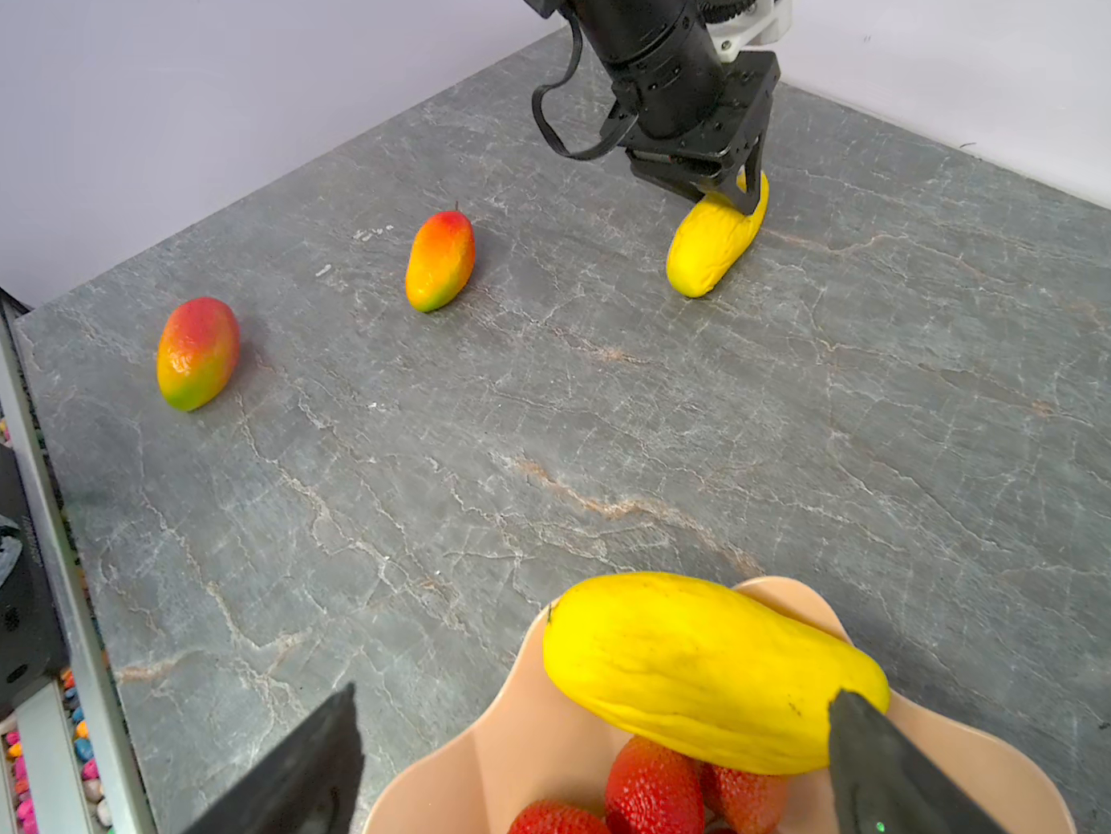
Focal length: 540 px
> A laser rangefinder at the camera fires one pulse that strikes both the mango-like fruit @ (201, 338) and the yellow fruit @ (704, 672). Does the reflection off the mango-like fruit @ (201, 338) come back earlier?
no
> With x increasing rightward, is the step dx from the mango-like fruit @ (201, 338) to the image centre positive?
yes
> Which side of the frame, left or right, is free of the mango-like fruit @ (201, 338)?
right
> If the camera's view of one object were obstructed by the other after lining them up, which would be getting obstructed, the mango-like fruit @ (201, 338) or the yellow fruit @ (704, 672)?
the mango-like fruit
